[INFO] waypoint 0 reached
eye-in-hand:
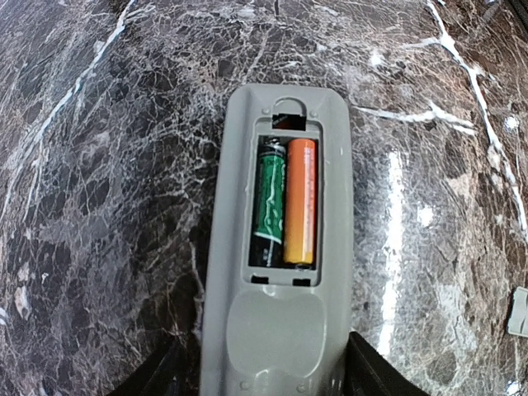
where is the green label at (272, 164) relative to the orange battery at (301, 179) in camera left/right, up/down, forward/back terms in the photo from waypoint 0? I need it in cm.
Left: 0.9cm, then up: 0.5cm, then forward: 0.2cm.
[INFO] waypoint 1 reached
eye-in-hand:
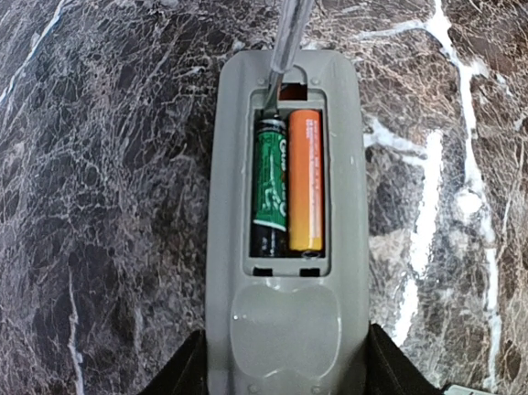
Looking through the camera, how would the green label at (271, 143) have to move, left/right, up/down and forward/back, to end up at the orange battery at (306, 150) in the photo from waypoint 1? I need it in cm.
Right: 1.0cm, then down: 0.2cm, then back: 0.1cm.
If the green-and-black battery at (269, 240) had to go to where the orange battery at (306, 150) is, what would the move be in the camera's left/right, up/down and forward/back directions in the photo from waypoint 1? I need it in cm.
Right: 1.1cm, then up: 2.5cm, then forward: 0.6cm.
